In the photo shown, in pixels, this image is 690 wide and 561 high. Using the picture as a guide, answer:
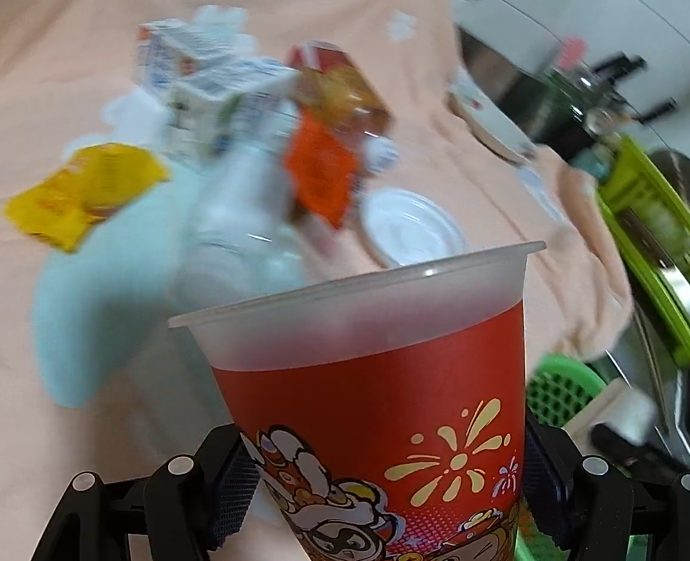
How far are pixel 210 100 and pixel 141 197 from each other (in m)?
0.08

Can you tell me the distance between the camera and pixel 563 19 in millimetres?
486

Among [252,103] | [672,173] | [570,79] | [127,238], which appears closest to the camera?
[127,238]

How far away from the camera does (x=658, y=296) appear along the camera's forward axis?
0.44m

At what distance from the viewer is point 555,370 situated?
36.4 centimetres

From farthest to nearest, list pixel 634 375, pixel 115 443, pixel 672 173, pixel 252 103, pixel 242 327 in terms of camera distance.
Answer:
pixel 672 173, pixel 634 375, pixel 252 103, pixel 115 443, pixel 242 327

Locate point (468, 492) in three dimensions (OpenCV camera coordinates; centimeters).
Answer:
(2.5, 4.5, 6.5)

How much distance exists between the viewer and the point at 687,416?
1.202ft

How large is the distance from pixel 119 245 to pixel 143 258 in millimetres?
20

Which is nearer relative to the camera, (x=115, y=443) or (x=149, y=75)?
(x=115, y=443)

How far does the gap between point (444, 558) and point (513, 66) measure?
2.507 ft

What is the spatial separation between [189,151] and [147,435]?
0.20 meters

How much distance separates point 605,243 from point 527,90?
367 mm

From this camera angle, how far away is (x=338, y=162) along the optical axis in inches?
10.38

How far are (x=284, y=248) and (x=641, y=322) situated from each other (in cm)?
55.9

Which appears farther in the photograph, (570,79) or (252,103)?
(570,79)

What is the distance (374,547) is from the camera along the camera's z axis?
0.07 meters

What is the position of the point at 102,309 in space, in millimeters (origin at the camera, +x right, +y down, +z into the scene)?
(-138, 14, 173)

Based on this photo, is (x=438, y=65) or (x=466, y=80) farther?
(x=466, y=80)

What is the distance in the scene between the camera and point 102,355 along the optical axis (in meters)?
0.16

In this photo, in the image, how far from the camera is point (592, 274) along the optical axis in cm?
42.2

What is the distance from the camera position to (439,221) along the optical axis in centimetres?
31.3

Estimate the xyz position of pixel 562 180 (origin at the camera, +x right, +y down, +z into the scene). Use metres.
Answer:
(0.378, -0.182, 0.549)
